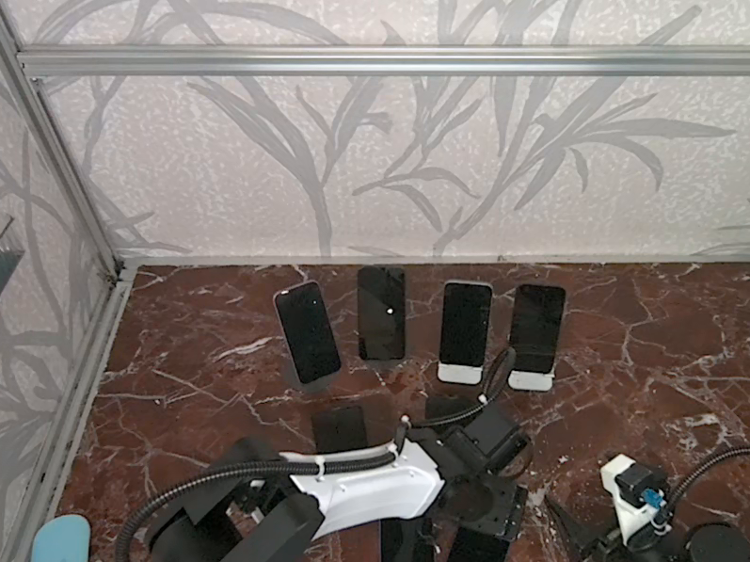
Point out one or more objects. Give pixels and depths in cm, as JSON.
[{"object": "black folding stand", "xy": [464, 408], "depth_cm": 75.9}, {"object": "pink-edged phone", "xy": [311, 345], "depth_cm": 102.1}]
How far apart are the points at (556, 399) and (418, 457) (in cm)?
44.7
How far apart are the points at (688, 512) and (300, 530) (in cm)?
66.1
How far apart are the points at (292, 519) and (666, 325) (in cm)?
86.0
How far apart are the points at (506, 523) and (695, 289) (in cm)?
62.9
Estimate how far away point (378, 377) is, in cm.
109.1
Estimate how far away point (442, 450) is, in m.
0.709
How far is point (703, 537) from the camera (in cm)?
64.6
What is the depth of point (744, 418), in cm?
104.7
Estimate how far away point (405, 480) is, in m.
0.630
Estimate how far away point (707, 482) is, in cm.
97.3
